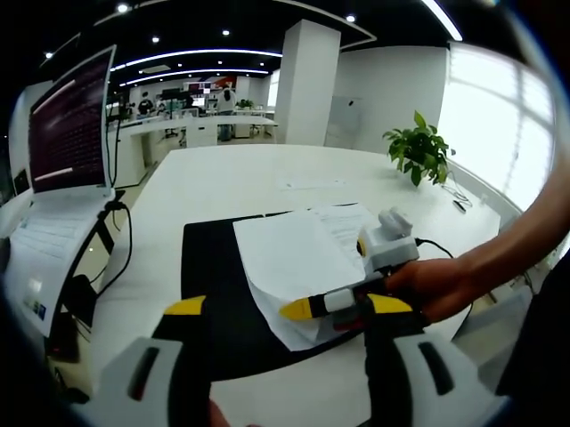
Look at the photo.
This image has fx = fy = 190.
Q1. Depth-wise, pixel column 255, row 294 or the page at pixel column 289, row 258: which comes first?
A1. pixel column 255, row 294

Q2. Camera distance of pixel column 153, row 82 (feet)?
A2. About 13.7 feet from the camera.

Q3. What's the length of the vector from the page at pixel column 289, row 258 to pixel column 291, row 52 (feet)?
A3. Looks like 10.4 feet.

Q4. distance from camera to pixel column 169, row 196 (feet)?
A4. Around 1.5 feet.

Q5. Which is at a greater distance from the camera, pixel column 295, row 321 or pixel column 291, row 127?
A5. Pixel column 291, row 127 is deeper.

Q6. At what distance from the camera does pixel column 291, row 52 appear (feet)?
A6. Estimated at 7.0 feet.

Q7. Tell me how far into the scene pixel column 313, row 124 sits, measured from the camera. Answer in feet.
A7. 9.3 feet, roughly.

